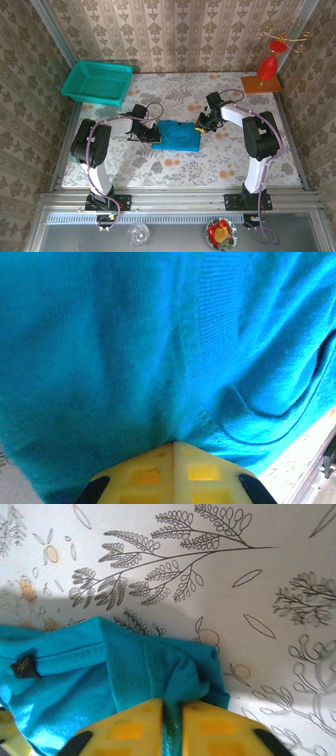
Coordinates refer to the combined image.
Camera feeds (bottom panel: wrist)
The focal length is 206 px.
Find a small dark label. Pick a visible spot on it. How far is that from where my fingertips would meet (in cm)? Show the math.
Where the fingertips would meet: at (172, 707), depth ≈ 9.3 cm
Small dark label: at (25, 667), depth ≈ 12.3 cm
Forward = object depth - fingertip depth = 12.3 - 9.3 = 3.0 cm
Right of the fingertips ≈ -8.9 cm
Down from the fingertips ≈ -1.2 cm
Distance = √(forward² + right² + down²) = √(3.0² + (-8.9)² + (-1.2)²) = 9.5 cm
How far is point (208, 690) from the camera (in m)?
0.090
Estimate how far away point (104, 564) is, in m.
0.100
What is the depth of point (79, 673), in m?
0.122
